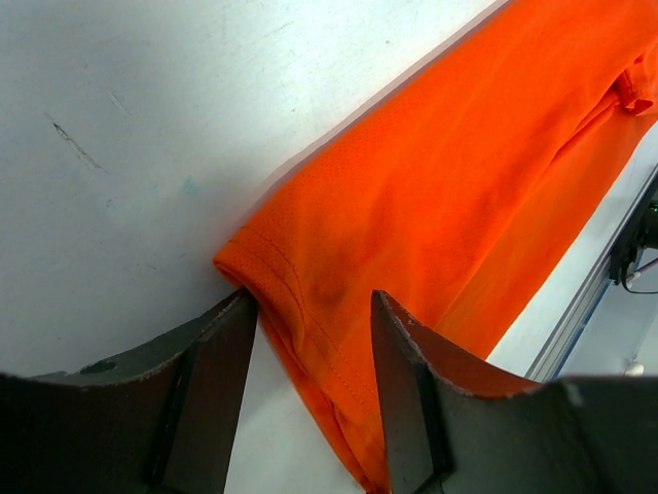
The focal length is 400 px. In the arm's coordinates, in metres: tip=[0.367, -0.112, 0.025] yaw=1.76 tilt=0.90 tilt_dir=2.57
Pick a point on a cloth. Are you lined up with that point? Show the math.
Cloth: pixel (446, 203)
Going straight down, the gripper lands at: (303, 293)
Offset right in the picture: about 0.099 m
Offset up in the picture: about 0.024 m
Picture right, in the arm's axes = (cos(yaw), sin(yaw)) = (cos(1.76), sin(1.76)) = (-0.188, 0.982)
Picture up, in the arm's axes = (-sin(yaw), cos(yaw)) = (-0.982, -0.188)
Move = offset right * picture right + offset up * picture up = 0.099 * (-0.188, 0.982) + 0.024 * (-0.982, -0.188) = (-0.042, 0.093) m
New position = tip + move = (0.367, -0.112) + (-0.042, 0.093) = (0.325, -0.019) m
Distance to move = sqrt((-0.042)^2 + 0.093^2) = 0.102 m
Lined up (within 0.02 m)? 0.102 >= 0.02, so no
